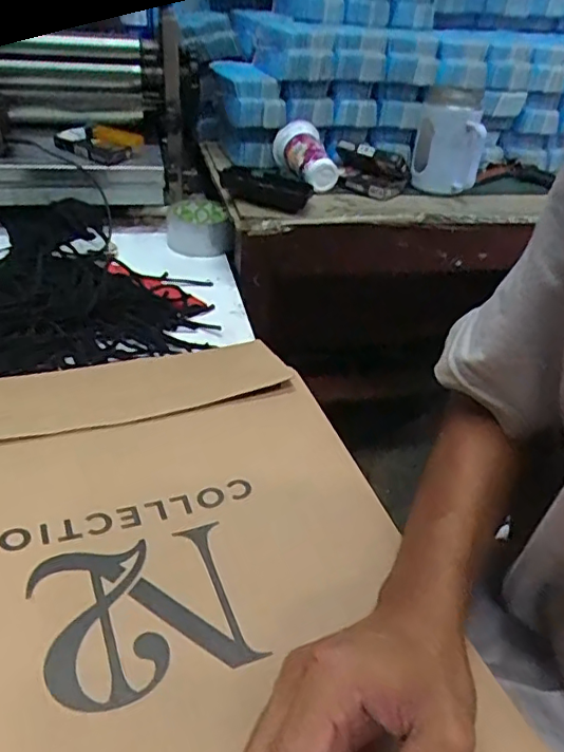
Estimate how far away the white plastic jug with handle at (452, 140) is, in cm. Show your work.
Endpoints: (459, 89), (440, 196)
True span ≈ 14.5 cm
Apparent span = sqrt((459 - 440)^2 + (196 - 89)^2) = 109 px
Focal length ≈ 600 px
Depth = focal length * true span / apparent span = 600 * 14.5 / 109 = 79.8 cm
